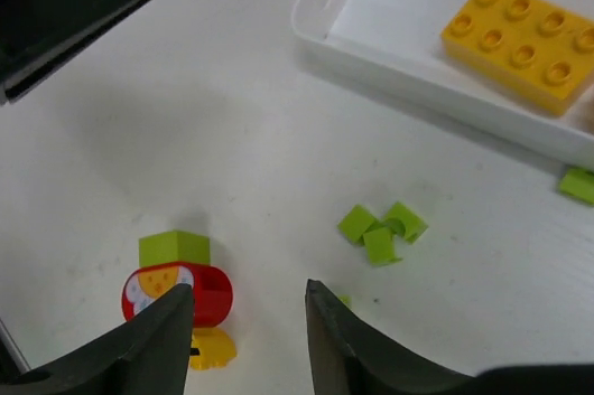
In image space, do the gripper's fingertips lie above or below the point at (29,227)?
The gripper's fingertips appear below the point at (29,227) in the photo.
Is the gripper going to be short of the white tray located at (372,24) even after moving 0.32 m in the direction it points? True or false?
false
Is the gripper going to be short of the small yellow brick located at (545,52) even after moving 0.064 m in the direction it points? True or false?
true
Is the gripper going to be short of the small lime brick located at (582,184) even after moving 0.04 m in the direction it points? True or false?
true
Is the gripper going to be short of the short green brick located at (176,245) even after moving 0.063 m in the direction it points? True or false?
true
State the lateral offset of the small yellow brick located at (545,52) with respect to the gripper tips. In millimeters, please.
Looks like 122 mm right.
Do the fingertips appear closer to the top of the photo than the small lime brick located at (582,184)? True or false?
False.
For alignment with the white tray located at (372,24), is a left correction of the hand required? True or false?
false
